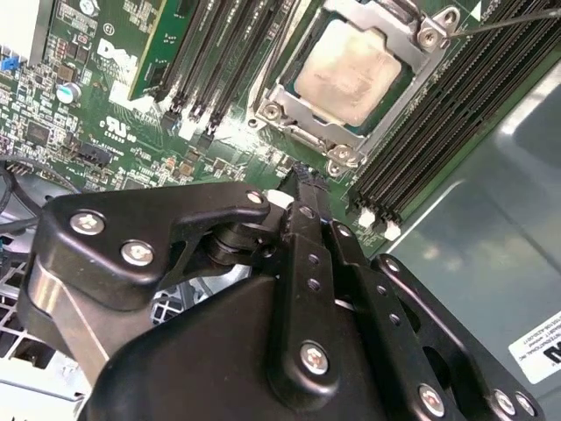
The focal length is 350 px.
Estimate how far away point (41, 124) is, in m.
0.191
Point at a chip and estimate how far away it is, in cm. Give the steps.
Location: (349, 70)
Opposite edges: (320, 116), (375, 31)
Apparent span = sqrt((375 - 320)**2 + (116 - 31)**2) = 101 px
Real span ~ 4.7 cm
Depth = focal length * real span / apparent span = 350 * 4.7 / 101 = 16.3 cm
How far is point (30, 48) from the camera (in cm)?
16.3
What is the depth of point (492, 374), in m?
0.087
